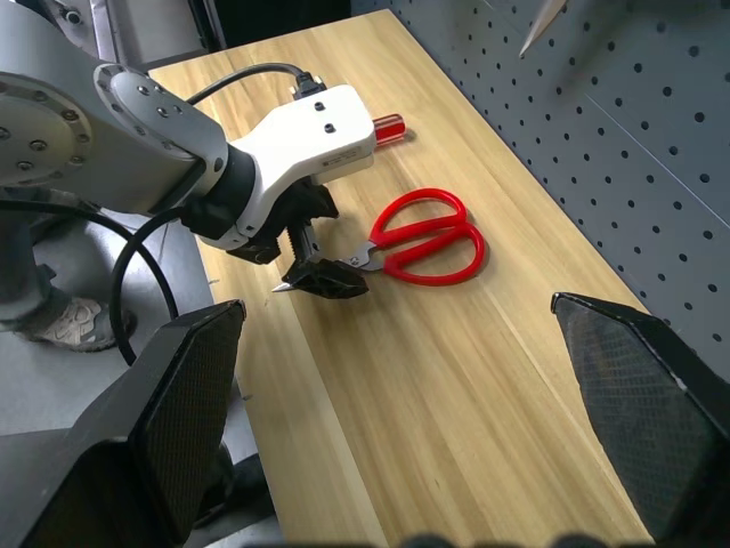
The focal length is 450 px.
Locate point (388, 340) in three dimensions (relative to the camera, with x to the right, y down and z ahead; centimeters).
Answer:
(1.9, 4.6, 31.4)

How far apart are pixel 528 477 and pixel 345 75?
0.41 m

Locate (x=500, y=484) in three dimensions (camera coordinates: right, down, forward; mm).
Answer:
(83, 125, 266)

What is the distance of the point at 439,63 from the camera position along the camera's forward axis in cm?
48.0

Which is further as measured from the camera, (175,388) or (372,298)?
(372,298)

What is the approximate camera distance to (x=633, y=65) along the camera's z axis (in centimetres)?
26.3

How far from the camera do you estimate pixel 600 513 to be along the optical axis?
25.9 centimetres

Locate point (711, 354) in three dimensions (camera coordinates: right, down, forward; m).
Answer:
(0.226, 0.051, 0.287)

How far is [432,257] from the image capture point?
350 mm

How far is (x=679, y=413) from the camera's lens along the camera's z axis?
6.4cm

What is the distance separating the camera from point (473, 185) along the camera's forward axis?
390 millimetres

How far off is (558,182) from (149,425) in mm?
372

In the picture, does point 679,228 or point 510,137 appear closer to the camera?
point 679,228

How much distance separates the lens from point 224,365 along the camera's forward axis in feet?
0.30

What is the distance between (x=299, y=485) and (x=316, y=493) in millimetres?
11

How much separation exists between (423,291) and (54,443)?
27.8 centimetres

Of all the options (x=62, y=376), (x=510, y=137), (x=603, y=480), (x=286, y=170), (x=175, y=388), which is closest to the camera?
(x=175, y=388)

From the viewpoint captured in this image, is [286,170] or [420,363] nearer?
[286,170]

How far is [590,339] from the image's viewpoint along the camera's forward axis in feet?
0.29

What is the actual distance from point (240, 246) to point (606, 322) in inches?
8.26

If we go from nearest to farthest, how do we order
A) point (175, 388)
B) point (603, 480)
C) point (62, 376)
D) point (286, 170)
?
point (175, 388), point (286, 170), point (603, 480), point (62, 376)

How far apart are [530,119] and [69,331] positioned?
3.285ft

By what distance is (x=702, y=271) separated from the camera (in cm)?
27.2
